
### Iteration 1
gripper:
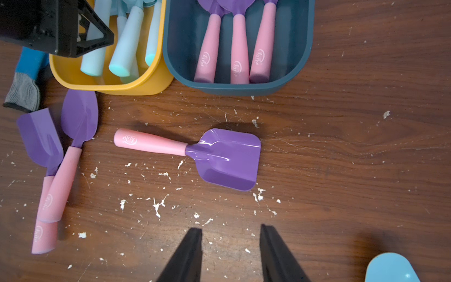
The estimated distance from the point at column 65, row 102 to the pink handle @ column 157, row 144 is 193 mm.
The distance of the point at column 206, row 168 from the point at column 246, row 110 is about 95 mm.

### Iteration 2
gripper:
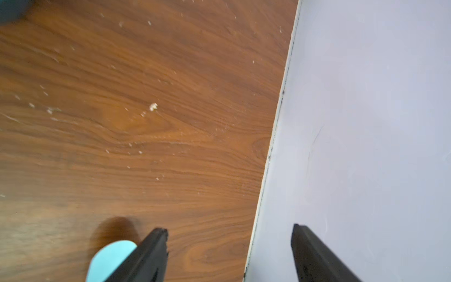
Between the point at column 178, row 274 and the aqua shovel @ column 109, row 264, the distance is 118 mm.
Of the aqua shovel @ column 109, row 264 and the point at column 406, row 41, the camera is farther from the point at column 406, row 41.
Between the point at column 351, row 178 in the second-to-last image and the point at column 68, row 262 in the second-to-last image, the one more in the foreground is the point at column 351, row 178 in the second-to-last image.
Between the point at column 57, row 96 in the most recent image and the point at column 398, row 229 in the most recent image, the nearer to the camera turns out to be the point at column 57, row 96 in the most recent image.
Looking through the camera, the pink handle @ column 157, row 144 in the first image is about 262 mm away.
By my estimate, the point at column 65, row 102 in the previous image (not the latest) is 308 mm from the camera.
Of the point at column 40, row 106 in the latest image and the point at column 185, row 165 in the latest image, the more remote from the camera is the point at column 185, row 165 in the latest image.
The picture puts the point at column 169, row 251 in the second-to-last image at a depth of 267 mm.
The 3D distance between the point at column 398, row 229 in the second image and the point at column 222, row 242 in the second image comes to 264 mm.
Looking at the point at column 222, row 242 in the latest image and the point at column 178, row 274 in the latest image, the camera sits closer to the point at column 178, row 274 in the latest image.
